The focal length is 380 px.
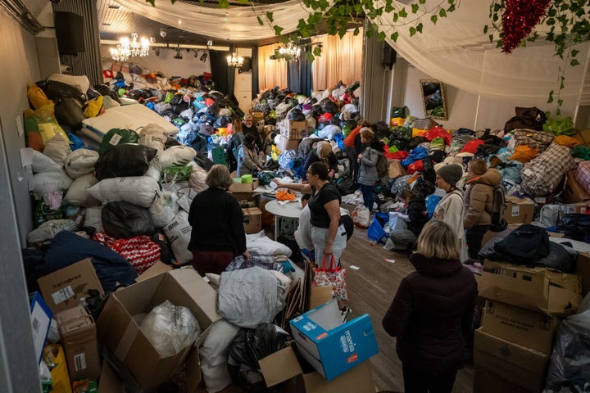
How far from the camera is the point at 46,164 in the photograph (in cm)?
343

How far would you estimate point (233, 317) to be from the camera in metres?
2.06

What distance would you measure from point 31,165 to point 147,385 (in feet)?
8.39

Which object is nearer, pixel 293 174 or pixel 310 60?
pixel 310 60

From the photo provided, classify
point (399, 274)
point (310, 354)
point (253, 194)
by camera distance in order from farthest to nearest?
1. point (253, 194)
2. point (399, 274)
3. point (310, 354)

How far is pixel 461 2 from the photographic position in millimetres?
3258

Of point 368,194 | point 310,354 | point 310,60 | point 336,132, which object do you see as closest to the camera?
point 310,354

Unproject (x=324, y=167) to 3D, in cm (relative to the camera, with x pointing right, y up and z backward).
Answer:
(22, 22, -288)

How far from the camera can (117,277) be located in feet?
8.69

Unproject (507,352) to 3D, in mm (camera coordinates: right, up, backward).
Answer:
(1204, -884, -2141)

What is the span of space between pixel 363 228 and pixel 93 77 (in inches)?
180

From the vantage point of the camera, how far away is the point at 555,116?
4.93 meters

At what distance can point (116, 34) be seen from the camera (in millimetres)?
11656

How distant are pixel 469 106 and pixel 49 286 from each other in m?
6.24

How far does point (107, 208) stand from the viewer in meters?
3.35

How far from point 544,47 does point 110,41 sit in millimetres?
11828

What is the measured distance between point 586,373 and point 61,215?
13.0ft

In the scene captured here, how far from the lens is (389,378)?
2520 millimetres

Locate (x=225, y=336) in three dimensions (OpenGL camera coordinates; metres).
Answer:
(-0.37, -0.76, -2.03)

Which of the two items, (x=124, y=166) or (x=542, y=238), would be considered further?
(x=124, y=166)

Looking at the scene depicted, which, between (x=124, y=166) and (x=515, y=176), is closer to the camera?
(x=124, y=166)

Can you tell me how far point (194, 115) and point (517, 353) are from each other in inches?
416

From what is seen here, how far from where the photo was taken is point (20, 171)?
3.00 metres
